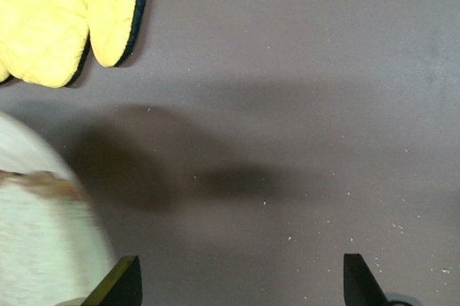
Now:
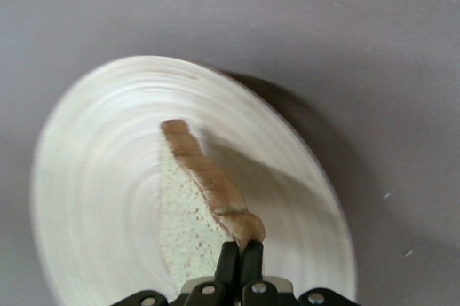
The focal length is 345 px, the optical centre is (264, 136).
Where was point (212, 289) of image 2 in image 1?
on the gripper
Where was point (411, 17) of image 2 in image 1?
[247, 86]
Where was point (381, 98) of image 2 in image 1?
[244, 140]
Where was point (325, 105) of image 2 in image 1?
[211, 153]
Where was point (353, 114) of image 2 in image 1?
[230, 155]
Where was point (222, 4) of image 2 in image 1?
[124, 99]
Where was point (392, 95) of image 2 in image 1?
[250, 137]
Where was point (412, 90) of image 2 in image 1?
[261, 131]
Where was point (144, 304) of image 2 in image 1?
on the gripper
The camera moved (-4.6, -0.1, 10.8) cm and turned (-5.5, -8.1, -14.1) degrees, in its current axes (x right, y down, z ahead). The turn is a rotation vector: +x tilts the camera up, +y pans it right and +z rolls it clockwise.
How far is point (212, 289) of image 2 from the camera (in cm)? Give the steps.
Match in image 1: it moves with the camera, so can't triangulate
Depth by eye: about 11.7 cm
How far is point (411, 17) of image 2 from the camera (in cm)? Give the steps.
Match in image 1: (247, 86)
Lens distortion: small
Without the rotation = (247, 86) rotated by (5.5, 8.1, 14.1) degrees = (313, 55)
Disparity in x = 313 - 411 = -98 px
Pixels from centre = 313 - 264 = 49 px
Depth = (focal length * move right - pixels from centre * move ahead) / disparity = (345 * (-4.6) - 49 * 10.8) / (-98) = (-1587 - 529.2) / (-98) = -2116.2 / (-98) = 21.6 cm
